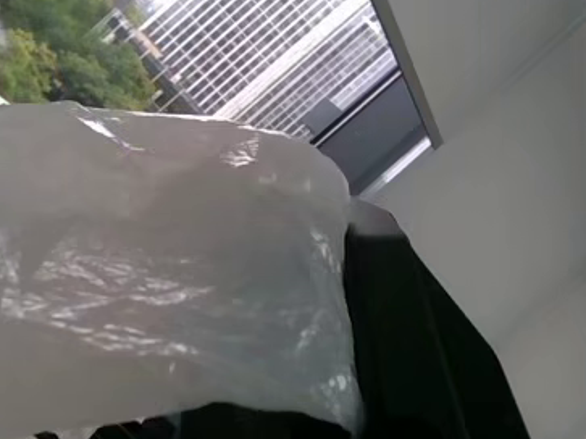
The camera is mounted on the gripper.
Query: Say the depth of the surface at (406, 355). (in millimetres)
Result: 65 millimetres
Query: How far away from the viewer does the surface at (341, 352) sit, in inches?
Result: 2.6 inches
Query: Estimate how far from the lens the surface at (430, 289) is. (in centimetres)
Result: 7.1 centimetres
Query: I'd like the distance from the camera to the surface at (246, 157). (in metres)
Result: 0.076 metres
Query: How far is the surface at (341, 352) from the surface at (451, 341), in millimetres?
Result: 11 millimetres
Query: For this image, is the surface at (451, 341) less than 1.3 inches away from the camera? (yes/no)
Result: no
